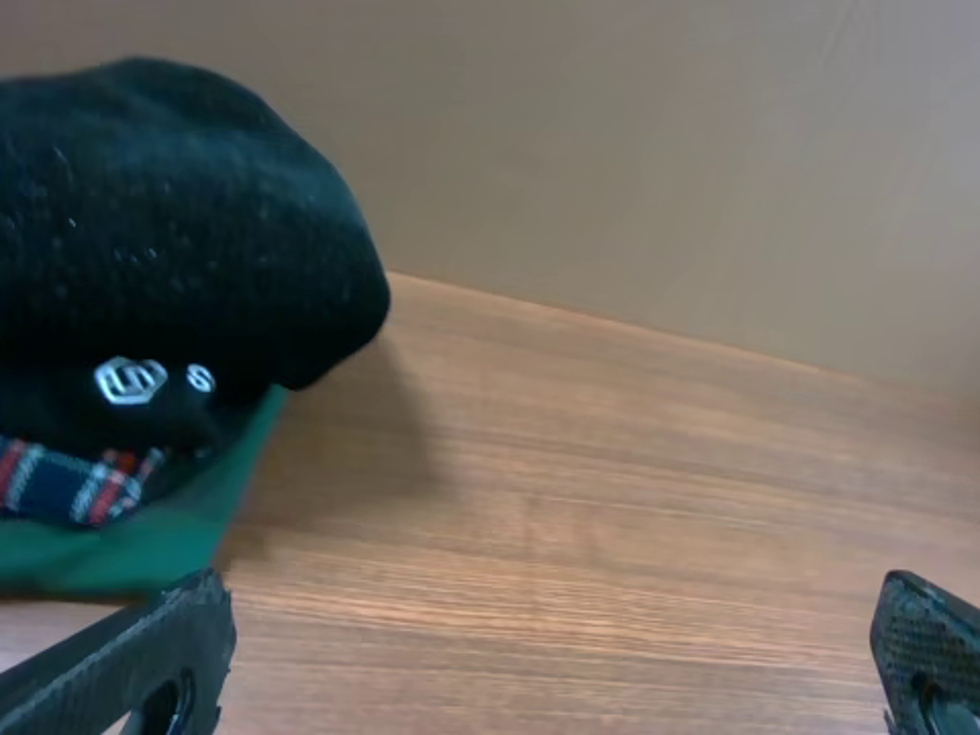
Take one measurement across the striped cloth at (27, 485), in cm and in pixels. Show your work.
True size ≈ 2.8 cm
Endpoints: (23, 516), (33, 443)
Size in pixels = sqrt((33 - 23)^2 + (516 - 443)^2) = 74 px
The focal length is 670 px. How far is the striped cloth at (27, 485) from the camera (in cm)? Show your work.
Distance from the camera = focal length * true size / size in pixels = 670 * 2.8 / 74 = 25.4 cm
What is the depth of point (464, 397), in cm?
46.5
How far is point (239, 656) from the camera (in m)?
0.259
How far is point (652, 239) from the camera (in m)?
0.614
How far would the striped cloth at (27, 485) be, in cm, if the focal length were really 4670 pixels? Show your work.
Distance from the camera = focal length * true size / size in pixels = 4670 * 2.8 / 74 = 176.7 cm
